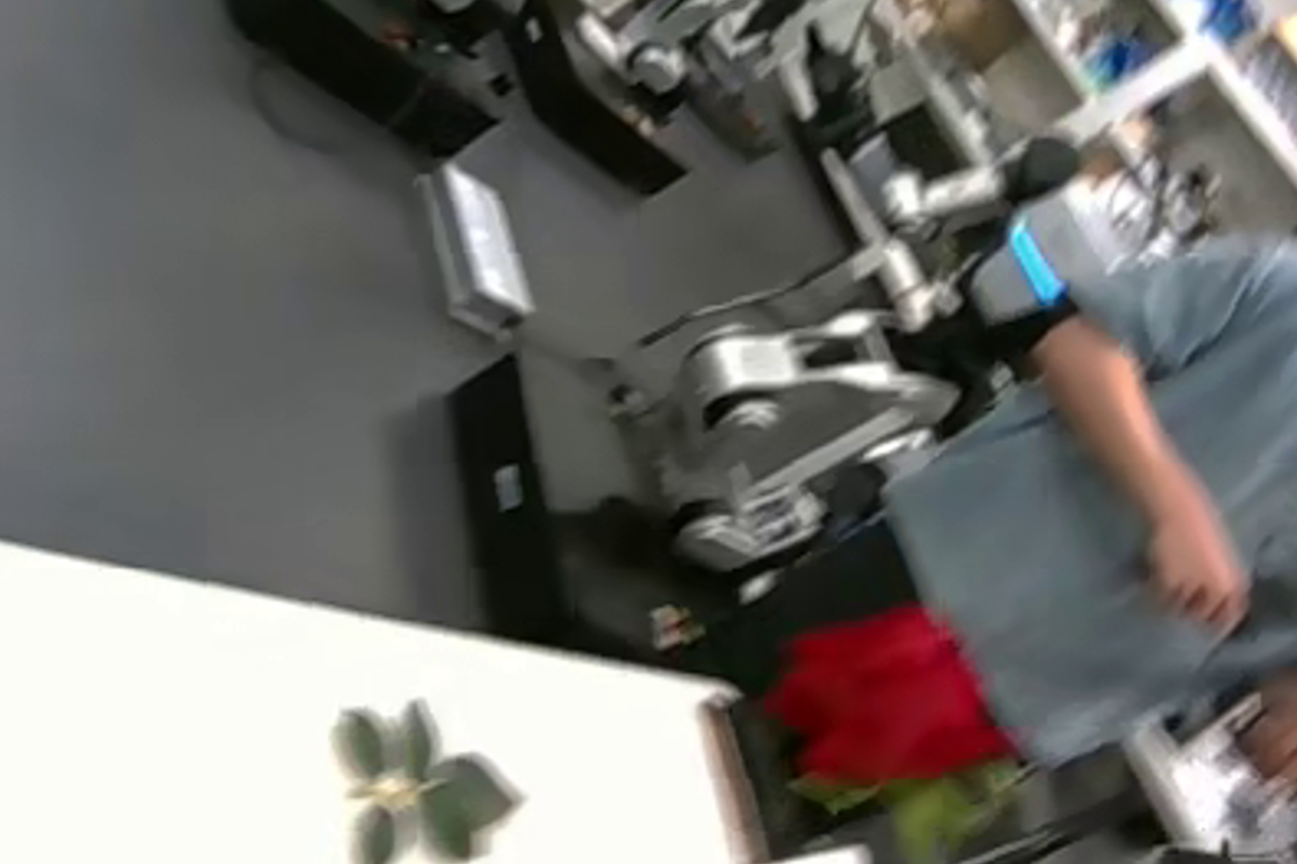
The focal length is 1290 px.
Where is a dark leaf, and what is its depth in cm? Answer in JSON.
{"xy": [362, 747], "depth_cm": 70.2}
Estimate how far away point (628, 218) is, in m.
4.053
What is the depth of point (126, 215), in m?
2.060
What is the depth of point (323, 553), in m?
2.000
